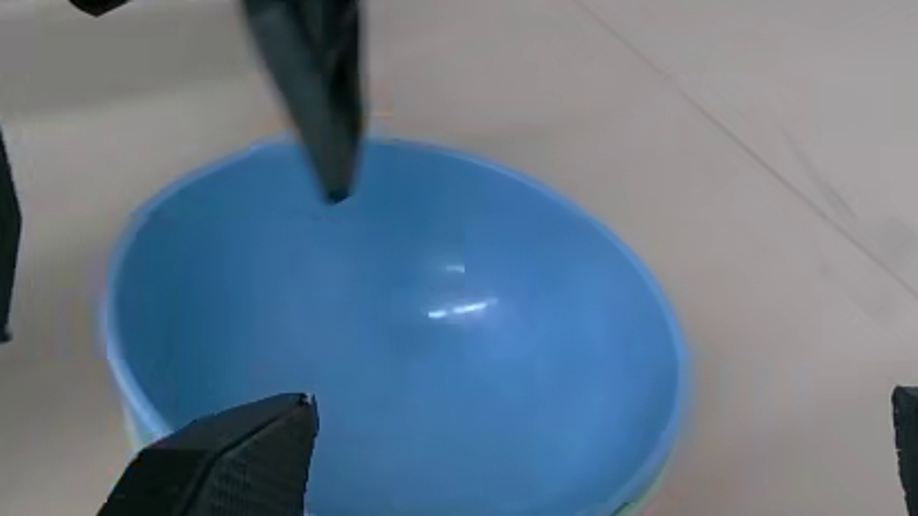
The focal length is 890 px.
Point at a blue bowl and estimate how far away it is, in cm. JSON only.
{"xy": [488, 356], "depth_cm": 26.2}
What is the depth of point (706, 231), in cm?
34.6
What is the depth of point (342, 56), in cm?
15.1
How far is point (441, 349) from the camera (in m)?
0.263
